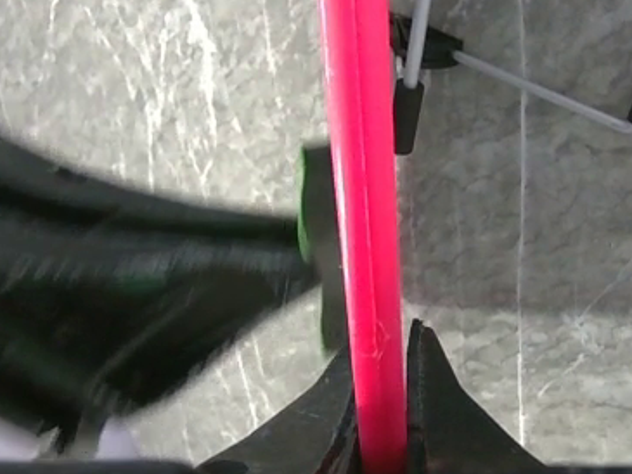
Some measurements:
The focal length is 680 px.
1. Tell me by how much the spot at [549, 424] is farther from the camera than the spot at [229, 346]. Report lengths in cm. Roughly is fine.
~15 centimetres.
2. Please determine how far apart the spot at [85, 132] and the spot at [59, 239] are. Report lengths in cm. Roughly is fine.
~51 centimetres.
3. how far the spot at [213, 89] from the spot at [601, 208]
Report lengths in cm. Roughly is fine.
~30 centimetres.
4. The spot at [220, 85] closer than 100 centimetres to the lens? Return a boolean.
True
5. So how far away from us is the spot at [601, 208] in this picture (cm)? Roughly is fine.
~31 centimetres.
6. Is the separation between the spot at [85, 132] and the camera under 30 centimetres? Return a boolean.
False
